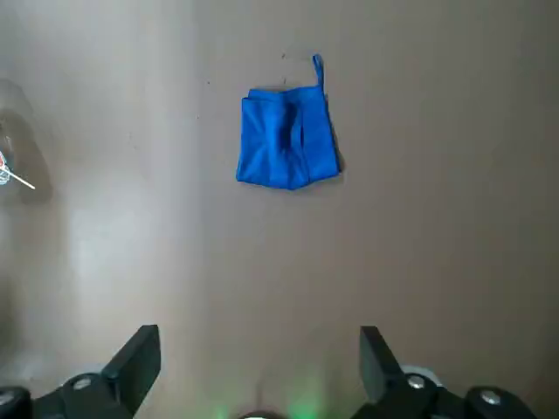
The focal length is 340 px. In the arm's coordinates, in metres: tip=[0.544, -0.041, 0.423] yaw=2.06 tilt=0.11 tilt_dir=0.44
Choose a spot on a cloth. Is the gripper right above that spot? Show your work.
Cloth: at (288, 148)
Where the gripper would land: (277, 188)
Error right in the image ≈ 0.019 m
Error up in the image ≈ 0.063 m
Image right, in the arm's axes = (cos(yaw), sin(yaw)) = (cos(2.06), sin(2.06)) = (-0.470, 0.883)
Image up, in the arm's axes = (-sin(yaw), cos(yaw)) = (-0.883, -0.470)
Move = error right × image right + error up × image up = 0.019 × (-0.470, 0.883) + 0.063 × (-0.883, -0.470) = (-0.065, -0.013) m
New position = tip + move = (0.544, -0.041) + (-0.065, -0.013) = (0.479, -0.054) m
Distance to move = √((-0.065)² + (-0.013)²) = 0.066 m
Lined up (within 0.02 m)? 0.066 ≥ 0.02, so no
